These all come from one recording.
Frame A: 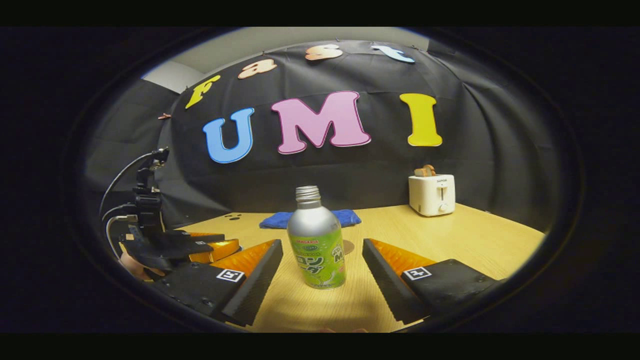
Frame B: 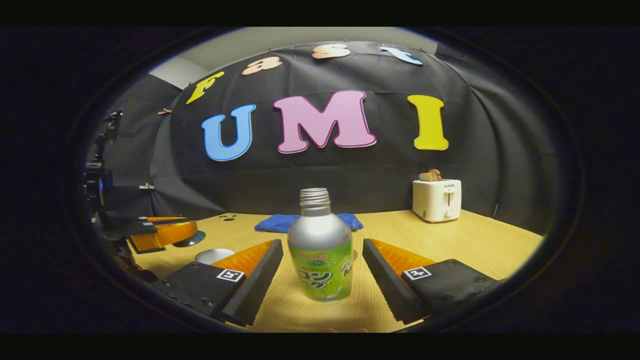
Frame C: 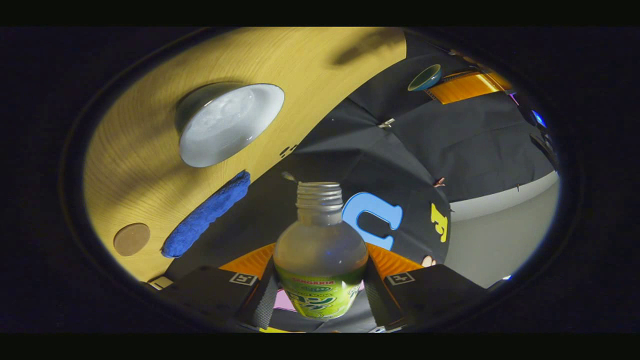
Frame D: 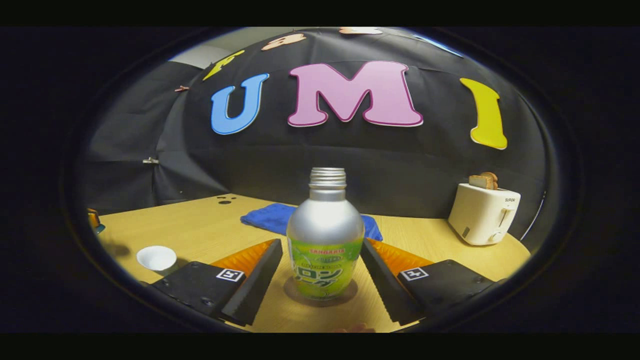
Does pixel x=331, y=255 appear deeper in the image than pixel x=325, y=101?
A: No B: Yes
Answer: A
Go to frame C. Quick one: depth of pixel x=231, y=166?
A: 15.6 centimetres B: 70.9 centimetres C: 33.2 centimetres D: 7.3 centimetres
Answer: C
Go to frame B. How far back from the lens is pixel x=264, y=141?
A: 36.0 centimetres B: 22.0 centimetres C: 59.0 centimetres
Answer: C
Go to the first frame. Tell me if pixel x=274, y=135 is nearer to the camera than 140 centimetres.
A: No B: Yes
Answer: B
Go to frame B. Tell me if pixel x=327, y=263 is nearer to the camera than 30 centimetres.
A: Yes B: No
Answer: A
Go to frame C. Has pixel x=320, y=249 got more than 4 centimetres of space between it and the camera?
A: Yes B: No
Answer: A
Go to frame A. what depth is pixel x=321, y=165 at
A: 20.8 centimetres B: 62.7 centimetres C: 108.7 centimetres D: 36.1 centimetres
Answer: B
